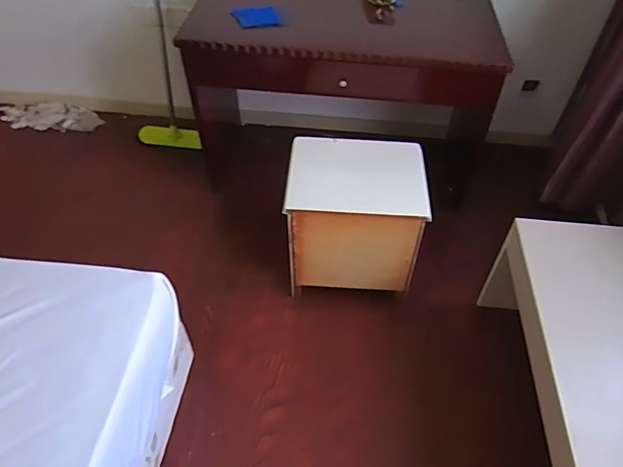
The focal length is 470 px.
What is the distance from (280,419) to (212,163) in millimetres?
1151

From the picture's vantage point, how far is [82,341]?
1.263 meters

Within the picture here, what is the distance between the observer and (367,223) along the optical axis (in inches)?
63.41

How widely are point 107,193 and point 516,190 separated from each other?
2075mm

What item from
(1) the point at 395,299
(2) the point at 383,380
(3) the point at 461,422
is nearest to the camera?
(3) the point at 461,422

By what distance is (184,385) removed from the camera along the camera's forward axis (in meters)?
1.646

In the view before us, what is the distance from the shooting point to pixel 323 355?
1777 millimetres

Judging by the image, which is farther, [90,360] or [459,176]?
[459,176]

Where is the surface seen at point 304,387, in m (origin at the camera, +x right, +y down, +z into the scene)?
(-0.022, 0.544, 1.661)

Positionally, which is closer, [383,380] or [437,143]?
[383,380]

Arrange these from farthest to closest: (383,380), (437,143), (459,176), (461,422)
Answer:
(437,143) → (459,176) → (383,380) → (461,422)

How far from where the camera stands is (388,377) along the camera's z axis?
1.722m

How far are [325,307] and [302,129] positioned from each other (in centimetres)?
110.3

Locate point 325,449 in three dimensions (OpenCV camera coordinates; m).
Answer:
(0.045, 0.698, 1.511)

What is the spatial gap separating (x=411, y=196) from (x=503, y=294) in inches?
19.34

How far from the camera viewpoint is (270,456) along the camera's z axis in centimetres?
148.3

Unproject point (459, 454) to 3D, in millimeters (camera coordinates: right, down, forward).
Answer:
(478, 713, 1484)

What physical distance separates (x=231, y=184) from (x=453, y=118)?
1152 millimetres

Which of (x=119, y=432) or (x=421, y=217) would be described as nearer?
(x=119, y=432)

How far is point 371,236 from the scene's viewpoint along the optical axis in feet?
5.420

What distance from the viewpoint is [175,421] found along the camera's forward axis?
1562 mm

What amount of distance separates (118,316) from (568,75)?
2.256m

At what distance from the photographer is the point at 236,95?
2.559 meters
